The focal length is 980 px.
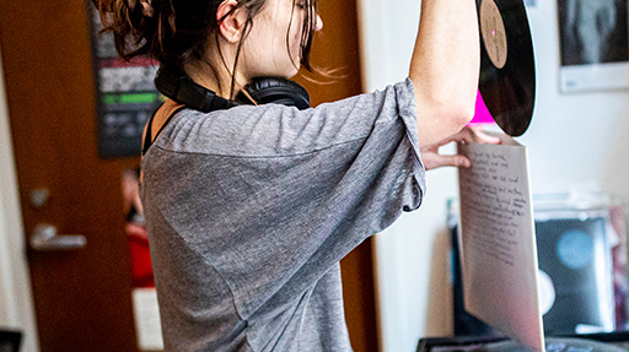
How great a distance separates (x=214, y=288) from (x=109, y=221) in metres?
1.43

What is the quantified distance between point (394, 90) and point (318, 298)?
345 mm

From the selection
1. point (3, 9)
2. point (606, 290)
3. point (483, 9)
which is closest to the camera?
point (483, 9)

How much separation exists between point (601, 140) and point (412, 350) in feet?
2.19

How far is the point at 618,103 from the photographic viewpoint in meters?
2.14

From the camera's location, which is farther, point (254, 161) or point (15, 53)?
point (15, 53)

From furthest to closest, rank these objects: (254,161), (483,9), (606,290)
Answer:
(606,290) > (483,9) > (254,161)

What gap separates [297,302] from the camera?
1232 mm

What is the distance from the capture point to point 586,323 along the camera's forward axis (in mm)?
2082

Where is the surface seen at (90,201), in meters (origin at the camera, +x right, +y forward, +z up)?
(-0.57, 2.57, -0.07)

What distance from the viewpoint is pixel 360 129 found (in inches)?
41.8

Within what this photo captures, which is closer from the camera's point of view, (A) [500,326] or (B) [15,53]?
(A) [500,326]

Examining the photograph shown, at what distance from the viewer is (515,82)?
52.9 inches

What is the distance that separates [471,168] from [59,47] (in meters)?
1.41

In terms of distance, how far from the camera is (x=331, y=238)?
1126 mm

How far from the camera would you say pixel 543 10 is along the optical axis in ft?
7.03

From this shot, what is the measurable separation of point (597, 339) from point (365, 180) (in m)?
0.73

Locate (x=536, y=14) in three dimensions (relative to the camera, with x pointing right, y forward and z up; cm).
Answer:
(49, 215, 36)

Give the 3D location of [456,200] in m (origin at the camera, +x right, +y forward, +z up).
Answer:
(0.32, 2.21, -0.06)

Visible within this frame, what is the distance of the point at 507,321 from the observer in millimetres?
1381

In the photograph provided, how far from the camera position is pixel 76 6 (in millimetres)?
2479

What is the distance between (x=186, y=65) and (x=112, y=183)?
4.45 ft
